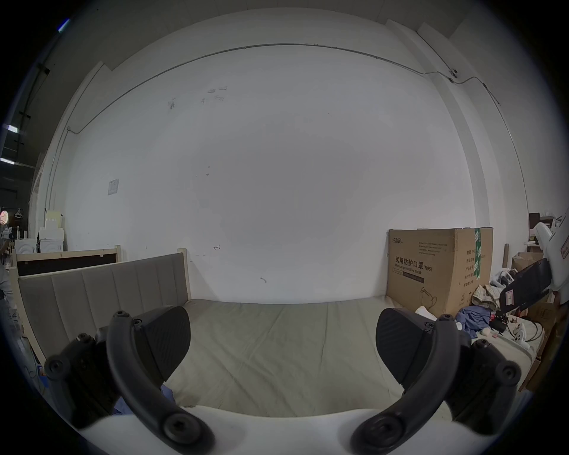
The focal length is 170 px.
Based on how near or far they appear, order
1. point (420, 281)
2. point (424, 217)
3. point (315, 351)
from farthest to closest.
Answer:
point (424, 217)
point (420, 281)
point (315, 351)

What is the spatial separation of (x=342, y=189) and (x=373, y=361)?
103.3 cm

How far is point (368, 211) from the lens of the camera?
1.117 meters

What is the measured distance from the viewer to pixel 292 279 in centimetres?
111.7

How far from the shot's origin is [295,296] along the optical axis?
1.111 meters

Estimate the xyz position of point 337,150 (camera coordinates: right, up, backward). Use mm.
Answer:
(393, 578, -1131)

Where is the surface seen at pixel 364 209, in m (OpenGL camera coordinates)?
(0.576, 0.134, -1.118)

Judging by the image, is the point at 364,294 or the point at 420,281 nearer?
the point at 420,281

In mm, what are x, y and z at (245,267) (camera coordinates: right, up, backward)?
(-273, -271, -1128)

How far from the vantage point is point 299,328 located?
754 millimetres

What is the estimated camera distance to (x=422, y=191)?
1.100 m

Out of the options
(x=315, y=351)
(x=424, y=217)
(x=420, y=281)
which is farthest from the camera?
(x=424, y=217)

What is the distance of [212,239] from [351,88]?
181.7cm

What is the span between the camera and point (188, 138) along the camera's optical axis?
3.805 ft

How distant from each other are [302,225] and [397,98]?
166.4cm

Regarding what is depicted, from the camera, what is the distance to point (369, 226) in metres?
1.115

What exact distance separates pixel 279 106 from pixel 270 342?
1.600 meters

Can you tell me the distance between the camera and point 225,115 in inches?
45.83

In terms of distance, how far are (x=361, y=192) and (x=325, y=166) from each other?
0.315 meters

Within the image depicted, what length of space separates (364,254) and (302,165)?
774mm

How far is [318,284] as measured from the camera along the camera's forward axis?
43.75 inches

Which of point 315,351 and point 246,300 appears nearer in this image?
point 315,351

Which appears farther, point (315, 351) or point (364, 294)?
point (364, 294)
